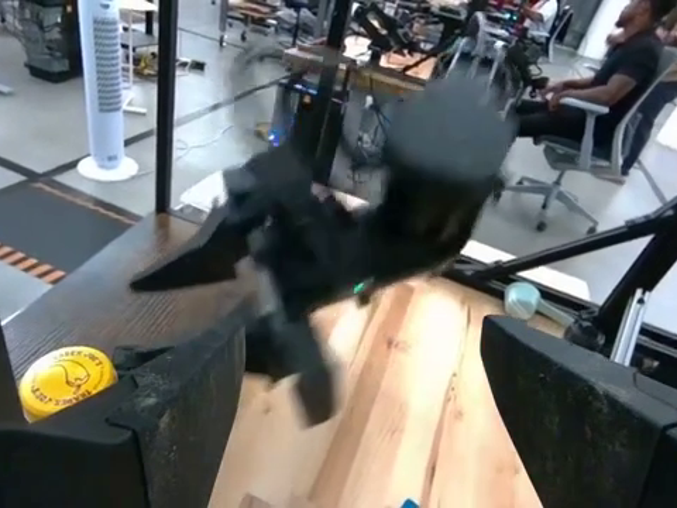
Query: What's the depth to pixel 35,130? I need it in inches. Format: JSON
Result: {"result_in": 101.6}
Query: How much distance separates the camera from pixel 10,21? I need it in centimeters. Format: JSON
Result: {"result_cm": 339.2}
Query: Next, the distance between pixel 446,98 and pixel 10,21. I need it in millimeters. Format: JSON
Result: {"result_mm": 4425}
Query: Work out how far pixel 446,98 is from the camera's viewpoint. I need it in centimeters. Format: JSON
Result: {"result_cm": 24.1}
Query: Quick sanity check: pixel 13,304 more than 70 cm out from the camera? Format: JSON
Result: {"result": true}
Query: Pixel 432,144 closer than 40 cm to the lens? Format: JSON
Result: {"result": true}
